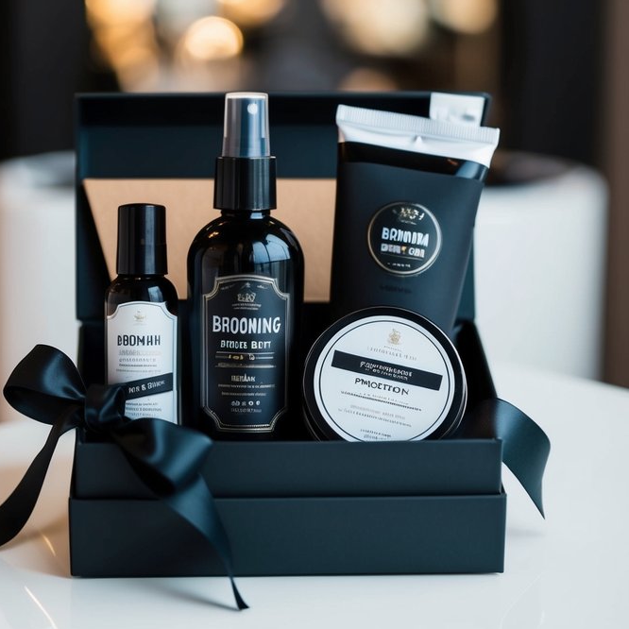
For the black gift box, the width is 206 millimeters.
Edge to edge, the small black bottle at 246,293 spans 53 millimeters.
Width-wise, the black squeeze tube comes in at 78 millimeters.
Measured in 3D, the distance from the black satin ribbon at 105,420 to the black squeeze tube at 382,205 is 184 millimeters.
The distance between the lens and the small black bottle at 246,293 is 830 millimeters.
The maximum extent of the small black bottle at 246,293 is roughly 165 millimeters.
Judging from the image, the gift box lid is about 242 millimeters long.
